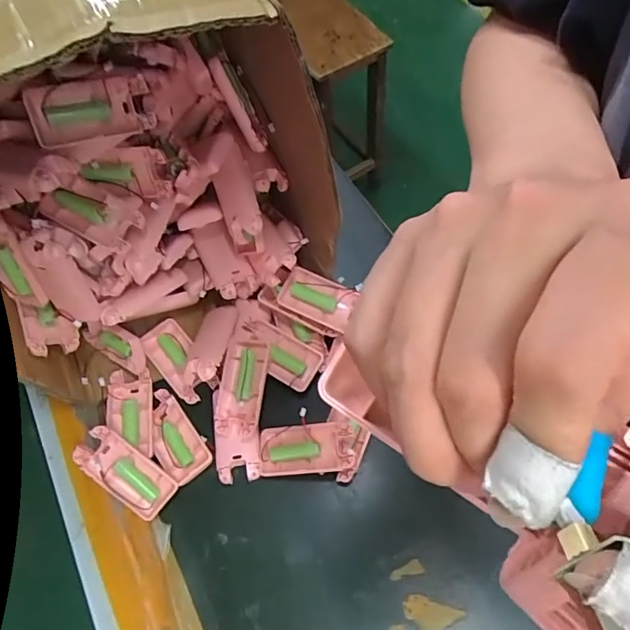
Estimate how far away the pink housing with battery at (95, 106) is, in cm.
41.3
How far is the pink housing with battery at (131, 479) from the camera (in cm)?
46.2
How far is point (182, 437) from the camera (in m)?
0.490
